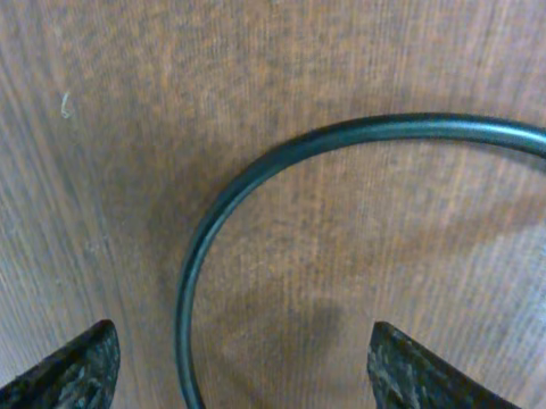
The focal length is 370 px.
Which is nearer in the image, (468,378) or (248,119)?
(468,378)

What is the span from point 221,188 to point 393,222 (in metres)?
0.05

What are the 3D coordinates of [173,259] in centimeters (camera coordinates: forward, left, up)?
(11.9, 3.3, -1.8)

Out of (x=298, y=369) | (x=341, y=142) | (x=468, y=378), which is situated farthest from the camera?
(x=298, y=369)

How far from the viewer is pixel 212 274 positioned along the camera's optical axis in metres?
0.12

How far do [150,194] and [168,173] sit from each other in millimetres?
10

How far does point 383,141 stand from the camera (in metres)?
0.09

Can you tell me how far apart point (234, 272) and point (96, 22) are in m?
0.08

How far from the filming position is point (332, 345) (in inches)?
4.96

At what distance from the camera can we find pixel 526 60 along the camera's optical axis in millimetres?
77

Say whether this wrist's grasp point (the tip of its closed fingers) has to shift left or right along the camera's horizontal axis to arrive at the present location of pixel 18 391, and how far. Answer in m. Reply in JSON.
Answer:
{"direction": "left", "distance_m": 0.034}

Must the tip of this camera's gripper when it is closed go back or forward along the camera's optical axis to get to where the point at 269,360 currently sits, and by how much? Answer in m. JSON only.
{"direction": "forward", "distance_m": 0.041}

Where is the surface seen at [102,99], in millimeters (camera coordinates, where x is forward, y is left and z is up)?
(95, 45, 28)

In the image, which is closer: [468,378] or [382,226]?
[468,378]

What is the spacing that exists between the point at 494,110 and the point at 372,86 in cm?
2.6

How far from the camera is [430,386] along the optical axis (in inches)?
2.63

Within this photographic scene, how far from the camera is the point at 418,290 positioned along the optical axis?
0.11 metres

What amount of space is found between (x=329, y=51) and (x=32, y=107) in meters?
0.08

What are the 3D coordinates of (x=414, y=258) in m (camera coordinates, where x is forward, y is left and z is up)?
(0.104, -0.038, -0.015)

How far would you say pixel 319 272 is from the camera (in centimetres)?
11.1

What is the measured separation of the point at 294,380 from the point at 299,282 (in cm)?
4.8

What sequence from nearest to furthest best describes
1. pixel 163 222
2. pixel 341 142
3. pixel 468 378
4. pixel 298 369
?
1. pixel 468 378
2. pixel 341 142
3. pixel 163 222
4. pixel 298 369

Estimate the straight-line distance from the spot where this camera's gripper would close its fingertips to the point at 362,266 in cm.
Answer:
3.9

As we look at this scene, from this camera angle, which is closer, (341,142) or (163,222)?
(341,142)

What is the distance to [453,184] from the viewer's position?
0.302ft

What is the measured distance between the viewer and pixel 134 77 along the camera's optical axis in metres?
0.09

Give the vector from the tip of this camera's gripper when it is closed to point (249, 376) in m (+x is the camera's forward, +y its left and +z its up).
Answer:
(0.047, 0.002, -0.032)
